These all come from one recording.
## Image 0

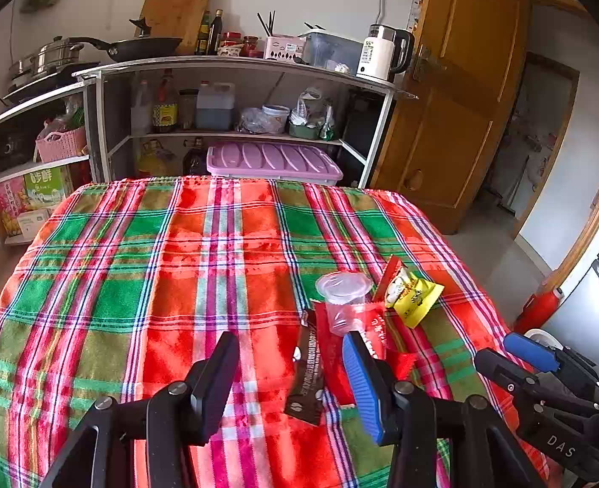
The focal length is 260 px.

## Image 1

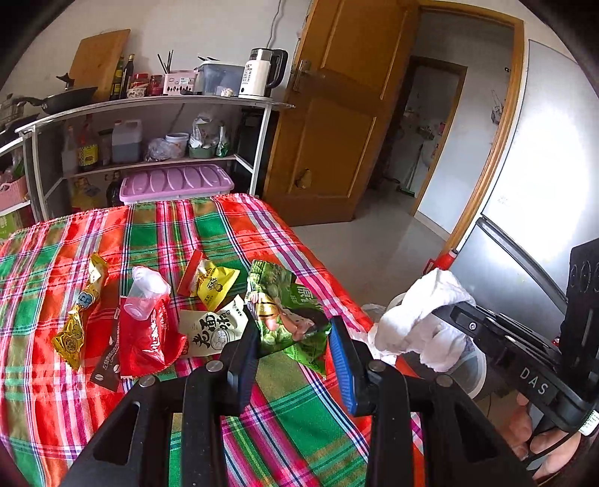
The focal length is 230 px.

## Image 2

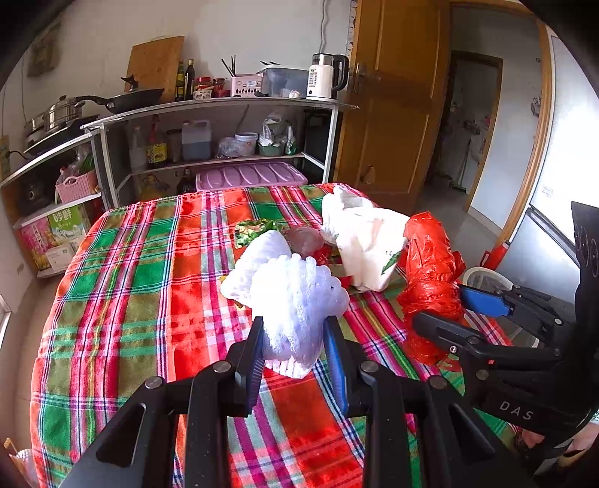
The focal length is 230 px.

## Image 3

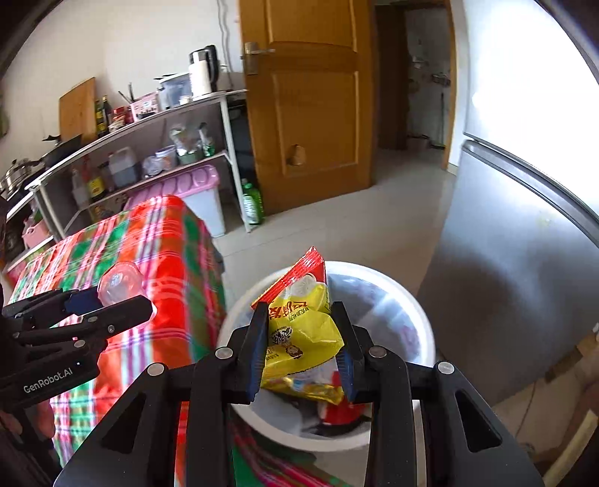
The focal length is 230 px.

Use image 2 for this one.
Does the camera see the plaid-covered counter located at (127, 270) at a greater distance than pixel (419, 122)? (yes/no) No
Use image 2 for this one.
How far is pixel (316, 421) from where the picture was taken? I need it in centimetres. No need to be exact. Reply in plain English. About 15 cm.
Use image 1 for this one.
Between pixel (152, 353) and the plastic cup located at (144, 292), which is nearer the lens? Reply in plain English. The nearer one is pixel (152, 353).
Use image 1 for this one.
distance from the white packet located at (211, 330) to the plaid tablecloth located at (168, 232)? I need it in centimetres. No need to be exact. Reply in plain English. I'd say 19 cm.
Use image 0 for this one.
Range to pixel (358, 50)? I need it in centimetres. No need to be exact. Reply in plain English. Roughly 84 cm from the viewpoint.
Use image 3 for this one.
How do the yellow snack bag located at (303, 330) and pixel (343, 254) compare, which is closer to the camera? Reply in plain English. I'd say the yellow snack bag located at (303, 330).
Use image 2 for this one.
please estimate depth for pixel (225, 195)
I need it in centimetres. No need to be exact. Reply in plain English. 41 cm, roughly.
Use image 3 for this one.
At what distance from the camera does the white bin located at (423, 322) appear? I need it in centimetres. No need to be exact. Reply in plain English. It's about 23 cm away.
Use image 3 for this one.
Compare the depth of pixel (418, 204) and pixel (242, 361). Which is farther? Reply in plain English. Pixel (418, 204).
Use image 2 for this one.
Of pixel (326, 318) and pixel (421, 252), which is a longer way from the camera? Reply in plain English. I'd go with pixel (421, 252).
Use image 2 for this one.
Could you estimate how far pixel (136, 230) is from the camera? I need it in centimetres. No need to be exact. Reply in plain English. It's roughly 32 cm from the lens.
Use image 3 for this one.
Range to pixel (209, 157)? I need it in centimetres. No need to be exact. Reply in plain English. Somewhere near 115 cm.
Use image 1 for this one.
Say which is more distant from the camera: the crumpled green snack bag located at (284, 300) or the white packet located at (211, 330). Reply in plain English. The more distant is the white packet.
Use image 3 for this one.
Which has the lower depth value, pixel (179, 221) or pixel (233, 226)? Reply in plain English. It's pixel (179, 221).
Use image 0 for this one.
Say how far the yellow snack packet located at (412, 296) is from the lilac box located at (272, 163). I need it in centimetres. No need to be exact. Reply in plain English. Looks like 88 cm.
